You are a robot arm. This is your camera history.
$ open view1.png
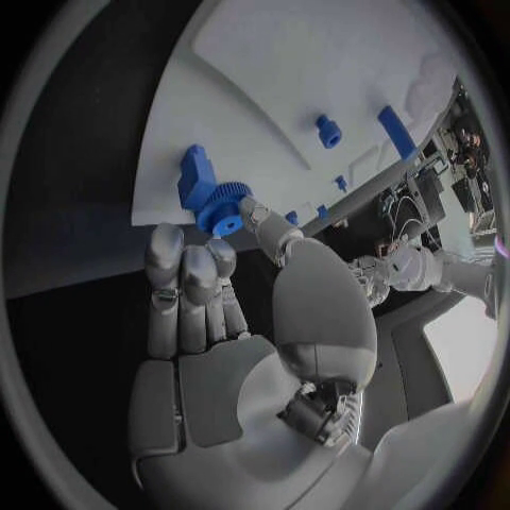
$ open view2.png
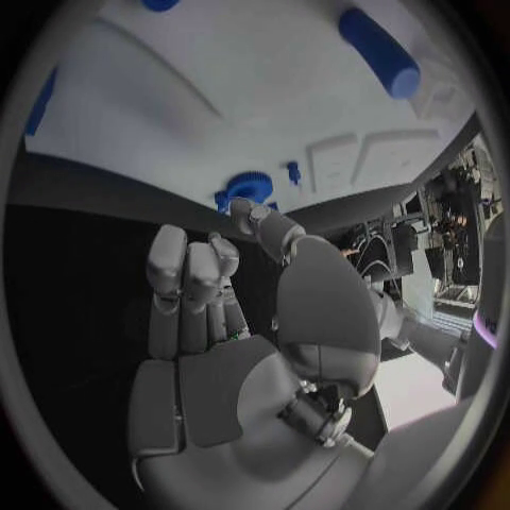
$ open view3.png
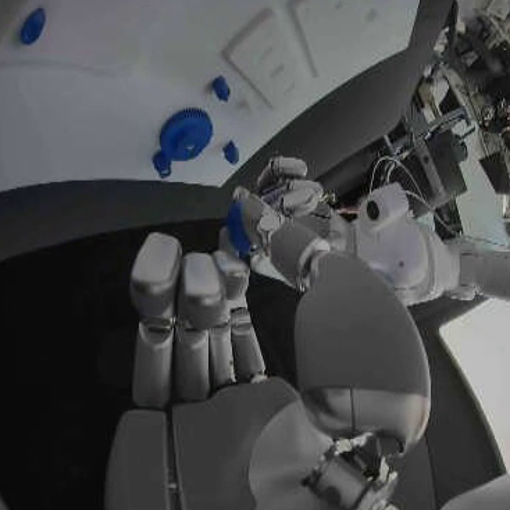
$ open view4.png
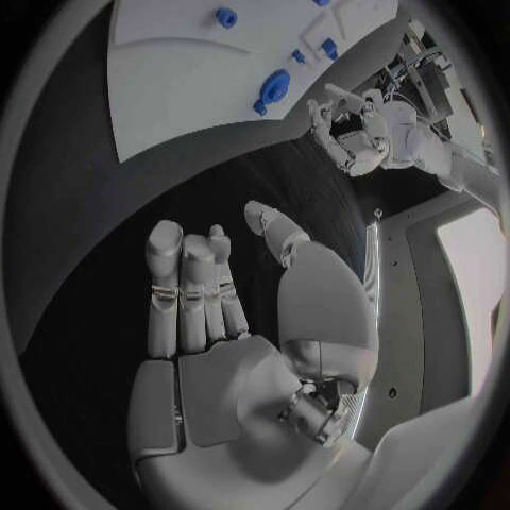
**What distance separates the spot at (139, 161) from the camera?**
Roughly 14.1 centimetres.

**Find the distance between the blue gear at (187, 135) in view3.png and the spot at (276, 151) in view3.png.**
Roughly 22.1 centimetres.

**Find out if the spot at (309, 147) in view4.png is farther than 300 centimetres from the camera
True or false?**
False.

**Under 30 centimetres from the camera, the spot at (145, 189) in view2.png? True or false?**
True.

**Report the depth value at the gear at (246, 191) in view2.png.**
Roughly 16.7 centimetres.

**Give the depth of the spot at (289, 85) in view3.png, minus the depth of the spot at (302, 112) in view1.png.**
13.1 centimetres.

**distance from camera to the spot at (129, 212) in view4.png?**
Roughly 19.9 centimetres.

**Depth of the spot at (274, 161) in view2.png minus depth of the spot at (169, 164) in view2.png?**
Roughly 2.5 centimetres.

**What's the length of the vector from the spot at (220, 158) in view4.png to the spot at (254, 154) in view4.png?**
Roughly 62.5 centimetres.

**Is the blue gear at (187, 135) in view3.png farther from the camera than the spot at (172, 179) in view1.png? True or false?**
True.

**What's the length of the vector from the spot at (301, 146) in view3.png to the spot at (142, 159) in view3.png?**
Roughly 32.3 centimetres.

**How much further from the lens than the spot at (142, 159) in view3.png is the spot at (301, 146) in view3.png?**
Roughly 19.7 centimetres.

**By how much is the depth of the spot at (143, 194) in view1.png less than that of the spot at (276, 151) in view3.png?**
27.3 centimetres.

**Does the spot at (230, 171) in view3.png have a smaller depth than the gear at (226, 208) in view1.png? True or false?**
False.

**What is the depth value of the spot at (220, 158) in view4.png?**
Roughly 31.9 centimetres.

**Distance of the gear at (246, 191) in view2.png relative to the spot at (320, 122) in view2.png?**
Roughly 10.2 centimetres.

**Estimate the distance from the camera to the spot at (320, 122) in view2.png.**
Roughly 9.2 centimetres.

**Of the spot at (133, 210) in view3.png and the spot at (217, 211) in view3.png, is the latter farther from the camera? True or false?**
True.

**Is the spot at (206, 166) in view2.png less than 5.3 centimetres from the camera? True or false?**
False.

